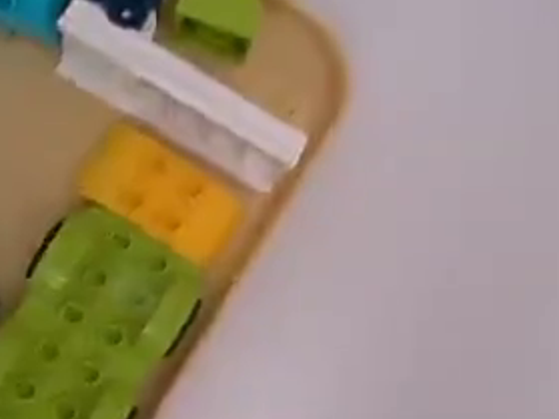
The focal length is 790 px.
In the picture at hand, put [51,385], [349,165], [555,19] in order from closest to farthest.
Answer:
1. [51,385]
2. [349,165]
3. [555,19]

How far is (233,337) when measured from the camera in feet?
1.09

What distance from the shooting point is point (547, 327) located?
1.195ft

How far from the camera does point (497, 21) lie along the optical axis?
0.38 m

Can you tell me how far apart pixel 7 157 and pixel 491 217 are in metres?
0.21

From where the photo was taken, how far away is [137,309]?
0.30 meters

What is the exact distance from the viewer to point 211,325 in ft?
1.07

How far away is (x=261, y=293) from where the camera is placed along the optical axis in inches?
13.28

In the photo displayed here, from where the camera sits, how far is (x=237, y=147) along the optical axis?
12.63 inches

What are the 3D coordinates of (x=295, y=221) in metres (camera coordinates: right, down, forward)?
(0.007, 0.006, 0.345)

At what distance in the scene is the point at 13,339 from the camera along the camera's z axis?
28.5 centimetres

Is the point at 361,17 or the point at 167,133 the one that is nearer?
the point at 167,133

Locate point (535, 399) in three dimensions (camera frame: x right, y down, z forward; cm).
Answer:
(12.3, 9.0, 35.7)

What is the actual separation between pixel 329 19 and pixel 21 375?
200mm

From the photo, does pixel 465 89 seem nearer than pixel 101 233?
No

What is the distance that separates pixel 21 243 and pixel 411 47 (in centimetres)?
19.2

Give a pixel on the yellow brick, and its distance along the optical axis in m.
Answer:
(159, 191), 0.314 m

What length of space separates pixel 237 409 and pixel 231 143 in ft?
0.36
